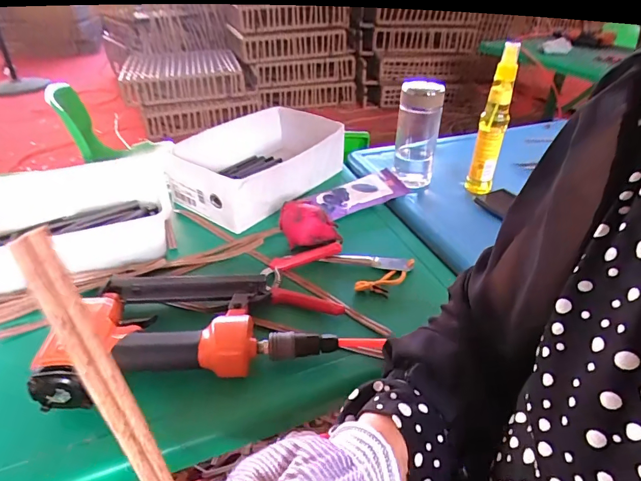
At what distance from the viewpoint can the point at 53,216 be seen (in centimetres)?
63.8

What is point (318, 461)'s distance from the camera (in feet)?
0.63

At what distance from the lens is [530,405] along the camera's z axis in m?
0.23

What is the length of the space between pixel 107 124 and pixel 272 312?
2181mm

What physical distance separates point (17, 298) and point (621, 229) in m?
0.60

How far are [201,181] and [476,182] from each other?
44.7 centimetres

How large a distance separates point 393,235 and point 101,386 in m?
0.52

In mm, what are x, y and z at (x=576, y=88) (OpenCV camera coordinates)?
(1350, -798, 2145)

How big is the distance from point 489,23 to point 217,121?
1.63 metres

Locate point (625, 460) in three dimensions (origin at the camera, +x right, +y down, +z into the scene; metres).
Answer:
(0.126, 0.091, 0.168)

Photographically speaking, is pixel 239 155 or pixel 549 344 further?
pixel 239 155

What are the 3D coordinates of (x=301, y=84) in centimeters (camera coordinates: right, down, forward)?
(-8.9, -71.9, 187.5)

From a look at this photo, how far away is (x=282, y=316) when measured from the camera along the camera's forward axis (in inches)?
19.22

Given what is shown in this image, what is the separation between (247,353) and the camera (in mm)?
407

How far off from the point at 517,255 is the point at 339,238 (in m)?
0.32

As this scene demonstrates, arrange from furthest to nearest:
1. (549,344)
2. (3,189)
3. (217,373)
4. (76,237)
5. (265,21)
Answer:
(265,21) > (3,189) > (76,237) > (217,373) > (549,344)

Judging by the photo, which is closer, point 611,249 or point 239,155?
point 611,249

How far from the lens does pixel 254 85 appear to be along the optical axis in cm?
195.5

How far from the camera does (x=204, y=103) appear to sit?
197.4 centimetres

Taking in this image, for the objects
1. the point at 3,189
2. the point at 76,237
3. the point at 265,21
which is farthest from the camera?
the point at 265,21

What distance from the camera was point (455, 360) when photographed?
0.935ft

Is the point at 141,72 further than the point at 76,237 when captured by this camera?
Yes

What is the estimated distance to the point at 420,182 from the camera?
701mm
